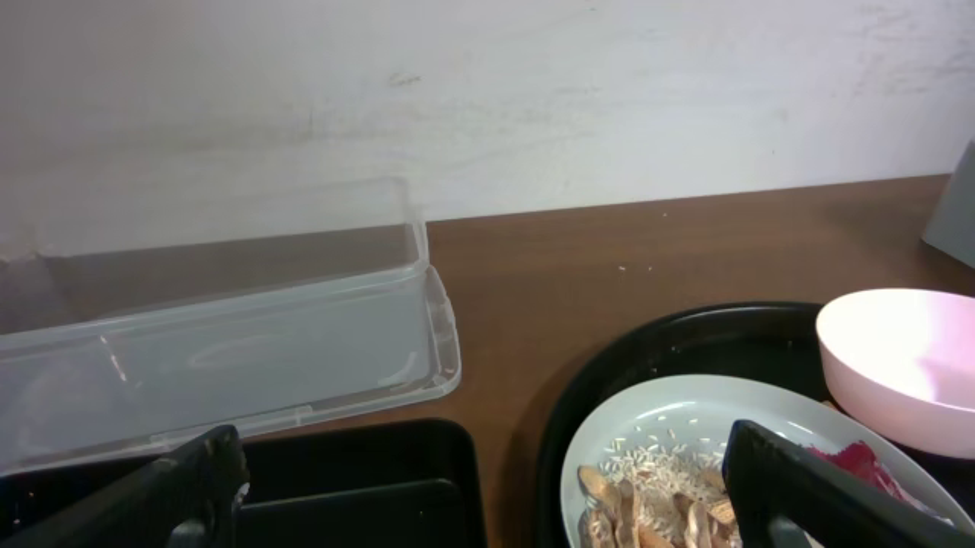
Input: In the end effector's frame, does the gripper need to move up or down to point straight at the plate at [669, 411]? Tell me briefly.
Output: Shift down.
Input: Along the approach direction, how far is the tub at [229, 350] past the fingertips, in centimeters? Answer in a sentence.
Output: Along the tool axis, the tub at [229, 350] sits beyond the tool tip by 18 cm.
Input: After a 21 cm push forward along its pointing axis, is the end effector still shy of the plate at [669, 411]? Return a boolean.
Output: False
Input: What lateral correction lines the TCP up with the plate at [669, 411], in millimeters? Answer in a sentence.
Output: The side-to-side move that centers the gripper on the plate at [669, 411] is 110 mm right.
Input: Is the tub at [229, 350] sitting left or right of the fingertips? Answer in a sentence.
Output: To center on the tub at [229, 350], the arm must translate left.
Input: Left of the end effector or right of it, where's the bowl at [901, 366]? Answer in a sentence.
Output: The side of the gripper that the bowl at [901, 366] is on is the right.
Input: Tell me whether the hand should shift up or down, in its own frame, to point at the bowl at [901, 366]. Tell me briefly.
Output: Move the gripper down.
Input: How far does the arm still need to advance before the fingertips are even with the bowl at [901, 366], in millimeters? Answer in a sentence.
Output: To be level with the bowl at [901, 366], the gripper must still advance 205 mm.
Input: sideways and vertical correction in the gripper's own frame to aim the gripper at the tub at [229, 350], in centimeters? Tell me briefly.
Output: Go 16 cm left and 10 cm down.
